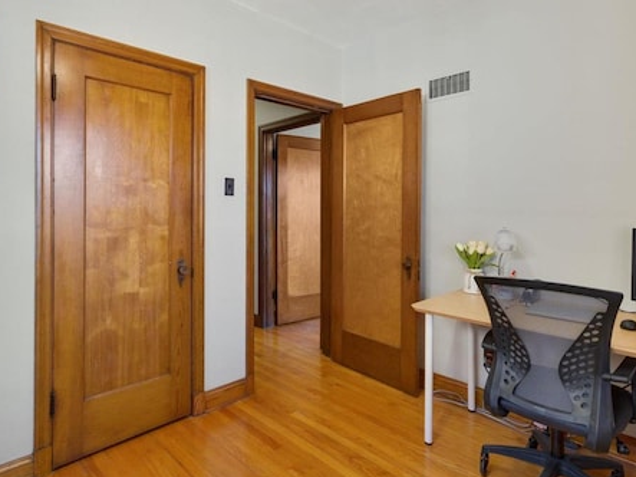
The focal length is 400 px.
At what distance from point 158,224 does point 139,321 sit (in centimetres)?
58

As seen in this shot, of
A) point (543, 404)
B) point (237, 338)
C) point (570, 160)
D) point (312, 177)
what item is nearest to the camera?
point (543, 404)

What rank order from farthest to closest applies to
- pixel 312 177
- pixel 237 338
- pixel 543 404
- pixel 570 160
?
pixel 312 177, pixel 237 338, pixel 570 160, pixel 543 404

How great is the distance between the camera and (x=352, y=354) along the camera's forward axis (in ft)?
11.0

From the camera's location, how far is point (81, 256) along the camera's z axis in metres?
2.07

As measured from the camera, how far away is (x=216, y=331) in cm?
268

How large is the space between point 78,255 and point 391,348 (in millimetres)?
2202

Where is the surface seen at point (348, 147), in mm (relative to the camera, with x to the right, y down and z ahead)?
(249, -779, 3311)

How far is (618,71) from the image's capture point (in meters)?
2.15

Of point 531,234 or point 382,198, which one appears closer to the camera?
point 531,234

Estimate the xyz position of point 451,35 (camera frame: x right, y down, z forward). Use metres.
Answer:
(0.97, -1.48, 2.82)

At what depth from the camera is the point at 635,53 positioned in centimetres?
209

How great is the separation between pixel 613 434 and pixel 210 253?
221 centimetres

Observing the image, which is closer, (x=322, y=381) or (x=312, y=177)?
(x=322, y=381)

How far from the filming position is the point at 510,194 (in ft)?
8.56

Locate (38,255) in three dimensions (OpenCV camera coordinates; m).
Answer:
(-1.39, 0.08, 1.92)

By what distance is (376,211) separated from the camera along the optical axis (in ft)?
10.2

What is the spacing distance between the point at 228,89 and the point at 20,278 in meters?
1.65

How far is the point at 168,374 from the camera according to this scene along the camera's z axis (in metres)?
2.49

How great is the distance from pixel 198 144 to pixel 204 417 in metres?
1.75

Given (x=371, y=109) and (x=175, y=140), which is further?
(x=371, y=109)

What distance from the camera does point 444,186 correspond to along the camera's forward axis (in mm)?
2935

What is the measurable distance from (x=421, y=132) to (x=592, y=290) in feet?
5.40
